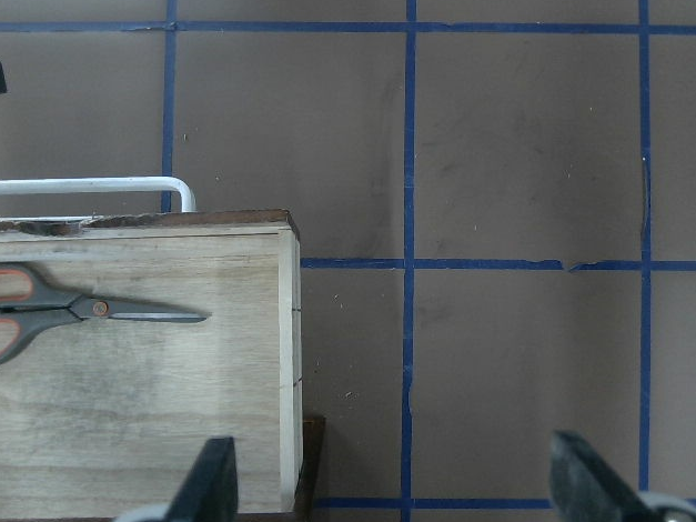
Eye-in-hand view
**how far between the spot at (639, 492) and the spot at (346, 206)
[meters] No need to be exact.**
0.41m.

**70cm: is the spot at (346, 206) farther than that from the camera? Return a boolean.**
False

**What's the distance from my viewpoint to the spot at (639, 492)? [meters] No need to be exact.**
0.51m.

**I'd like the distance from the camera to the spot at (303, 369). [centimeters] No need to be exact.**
51cm.

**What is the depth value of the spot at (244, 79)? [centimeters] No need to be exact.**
52cm.

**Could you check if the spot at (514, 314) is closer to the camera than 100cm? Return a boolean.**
True

